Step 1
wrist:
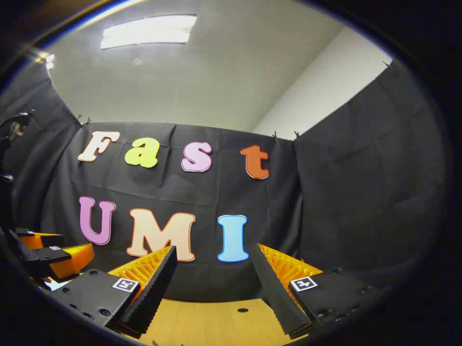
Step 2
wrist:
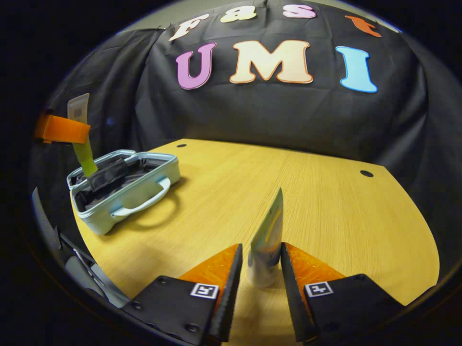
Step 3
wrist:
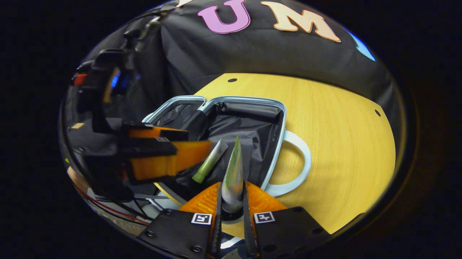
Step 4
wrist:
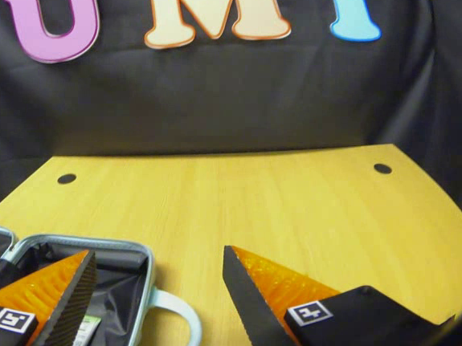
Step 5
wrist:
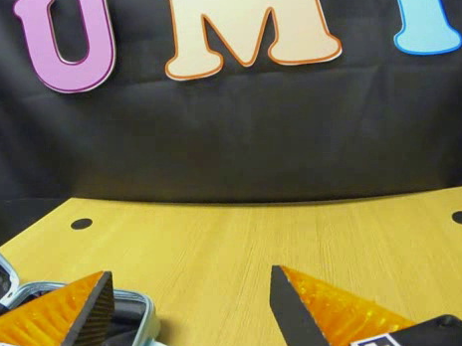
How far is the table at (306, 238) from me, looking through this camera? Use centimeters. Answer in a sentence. The table at (306, 238) sits about 60.1 cm away.
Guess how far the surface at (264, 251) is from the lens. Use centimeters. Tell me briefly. Roughly 57.5 cm from the viewpoint.
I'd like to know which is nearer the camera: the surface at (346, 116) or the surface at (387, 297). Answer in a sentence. It looks like the surface at (387, 297) is nearer.
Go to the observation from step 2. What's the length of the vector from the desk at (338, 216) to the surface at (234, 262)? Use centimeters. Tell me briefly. About 28.1 cm, straight-line.
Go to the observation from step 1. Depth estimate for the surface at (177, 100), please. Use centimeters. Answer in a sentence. I'd estimate 226.6 cm.
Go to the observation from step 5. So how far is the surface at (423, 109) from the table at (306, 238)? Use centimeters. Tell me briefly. Just about 41.2 cm.
